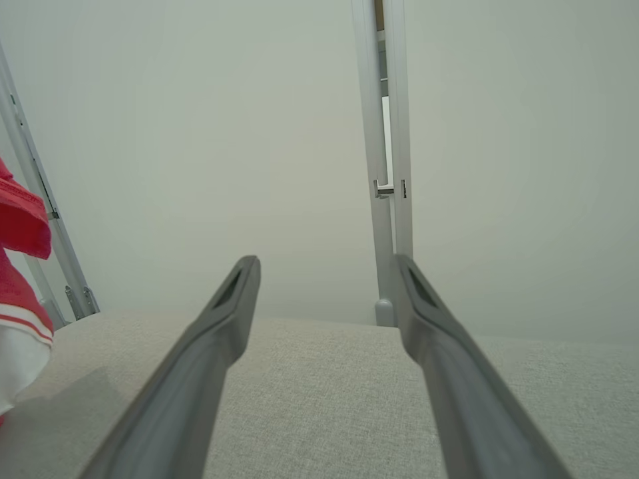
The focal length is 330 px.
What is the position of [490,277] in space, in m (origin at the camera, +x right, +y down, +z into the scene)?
(0.323, 0.072, 0.621)

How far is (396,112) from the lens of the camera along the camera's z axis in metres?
0.587

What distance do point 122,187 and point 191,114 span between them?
0.315 m

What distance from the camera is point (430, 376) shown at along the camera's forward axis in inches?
3.06

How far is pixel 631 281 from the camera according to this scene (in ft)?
1.779

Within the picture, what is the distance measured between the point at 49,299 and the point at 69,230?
22.4 cm

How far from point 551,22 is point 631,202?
30.2cm

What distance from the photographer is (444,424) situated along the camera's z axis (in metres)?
0.068

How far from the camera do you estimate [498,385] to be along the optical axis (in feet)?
0.221

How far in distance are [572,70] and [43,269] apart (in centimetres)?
136.6

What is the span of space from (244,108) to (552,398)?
2.230 ft

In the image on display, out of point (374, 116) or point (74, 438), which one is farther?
point (374, 116)

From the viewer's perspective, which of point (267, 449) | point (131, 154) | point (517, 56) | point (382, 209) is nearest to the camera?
point (267, 449)

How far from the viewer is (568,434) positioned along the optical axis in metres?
0.246

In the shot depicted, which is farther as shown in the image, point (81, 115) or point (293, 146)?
point (81, 115)

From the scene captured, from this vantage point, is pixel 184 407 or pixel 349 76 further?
pixel 349 76

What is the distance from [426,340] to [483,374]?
0.050 feet

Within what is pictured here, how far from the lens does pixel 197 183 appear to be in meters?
0.788

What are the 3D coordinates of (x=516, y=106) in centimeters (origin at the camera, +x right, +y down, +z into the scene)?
(31.2, -21.1, 51.9)

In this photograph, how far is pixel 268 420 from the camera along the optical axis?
0.290 metres

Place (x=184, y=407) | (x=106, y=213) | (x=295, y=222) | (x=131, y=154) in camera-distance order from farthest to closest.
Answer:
(x=106, y=213) > (x=131, y=154) > (x=295, y=222) > (x=184, y=407)

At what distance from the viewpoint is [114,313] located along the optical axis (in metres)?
0.570

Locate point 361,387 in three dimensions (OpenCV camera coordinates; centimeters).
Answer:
(4.0, 14.3, 31.6)
